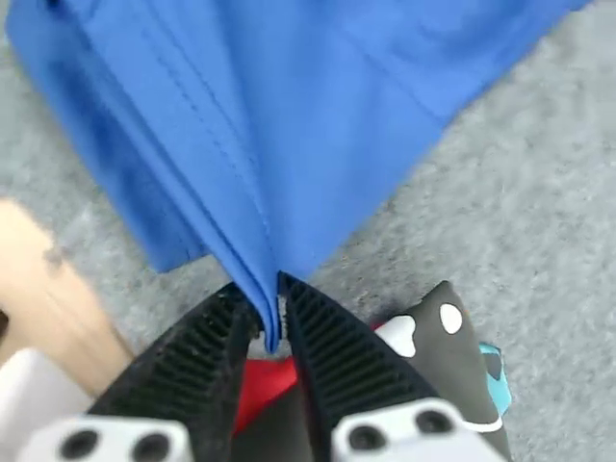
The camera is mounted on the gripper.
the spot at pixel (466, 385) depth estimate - 16.0 centimetres
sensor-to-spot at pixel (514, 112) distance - 19.9 centimetres
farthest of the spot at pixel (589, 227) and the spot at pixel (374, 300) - the spot at pixel (589, 227)
